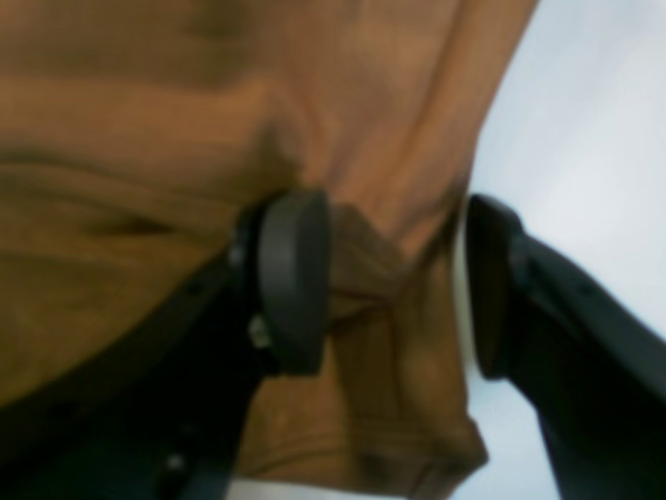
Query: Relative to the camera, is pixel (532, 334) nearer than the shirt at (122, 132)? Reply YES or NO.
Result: YES
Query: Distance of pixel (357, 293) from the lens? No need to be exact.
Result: 12 cm
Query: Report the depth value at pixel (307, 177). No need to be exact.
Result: 12 cm
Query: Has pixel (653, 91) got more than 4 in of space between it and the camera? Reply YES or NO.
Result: YES
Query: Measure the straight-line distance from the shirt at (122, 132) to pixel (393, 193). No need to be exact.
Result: 7 cm
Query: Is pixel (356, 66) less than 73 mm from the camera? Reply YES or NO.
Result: NO
